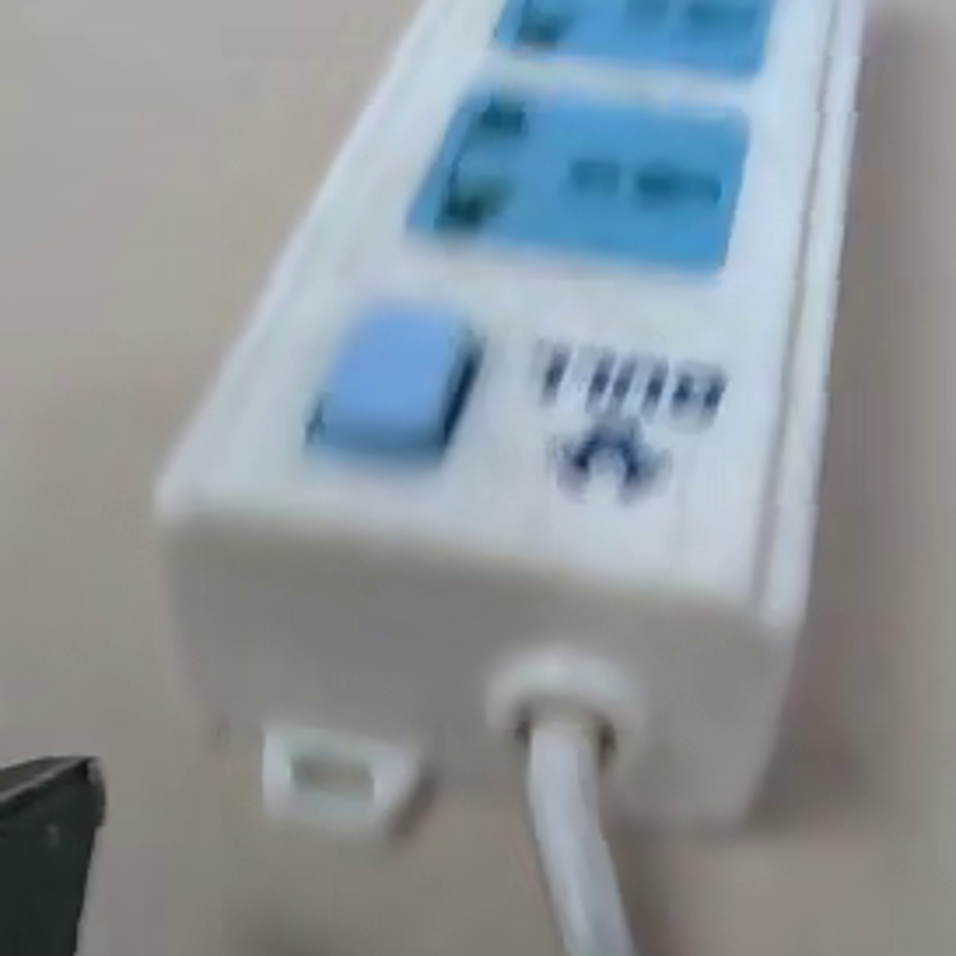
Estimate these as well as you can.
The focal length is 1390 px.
Question: Range to the blue switch in millimeters? Return JSON.
Answer: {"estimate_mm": 124}

Question: Tell me how wide the blue switch is. Answer in millimeters. Return JSON.
Answer: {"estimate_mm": 12}

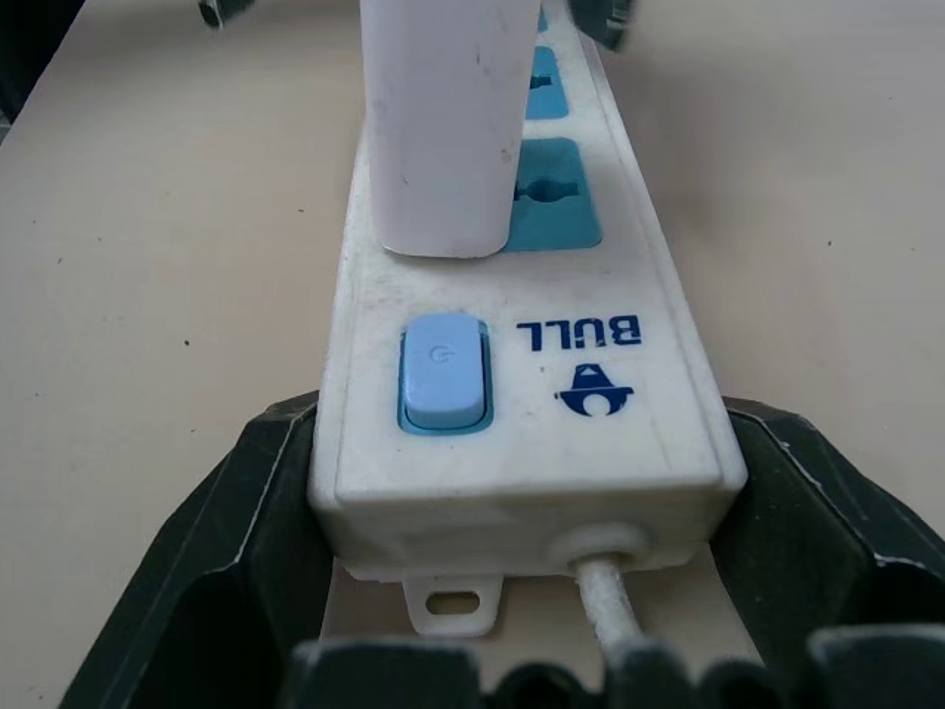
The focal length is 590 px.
Question: Range to the blue switch in millimeters? Return JSON.
Answer: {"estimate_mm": 79}

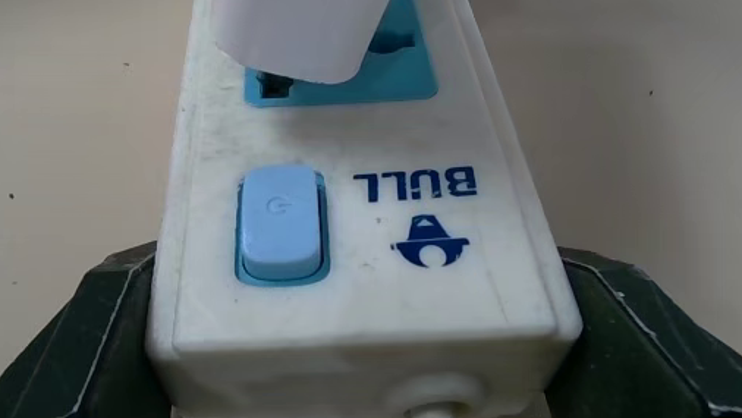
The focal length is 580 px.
Question: Range to the blue switch in millimeters? Return JSON.
Answer: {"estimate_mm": 78}

